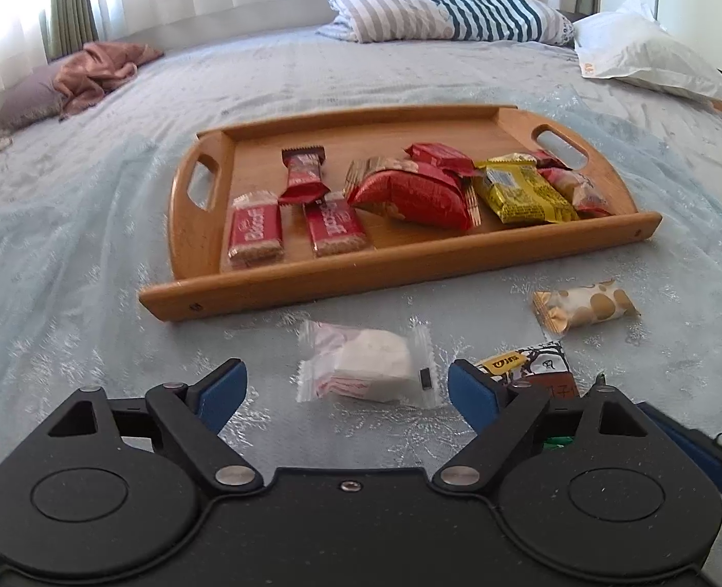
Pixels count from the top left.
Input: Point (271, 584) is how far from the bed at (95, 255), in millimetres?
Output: around 290 millimetres
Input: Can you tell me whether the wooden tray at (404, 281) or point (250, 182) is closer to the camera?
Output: the wooden tray at (404, 281)
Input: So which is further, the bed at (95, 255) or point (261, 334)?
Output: the bed at (95, 255)
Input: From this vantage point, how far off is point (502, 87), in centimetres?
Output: around 57.1 centimetres
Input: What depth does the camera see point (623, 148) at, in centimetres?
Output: around 34.8 centimetres
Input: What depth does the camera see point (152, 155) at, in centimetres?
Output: around 36.7 centimetres
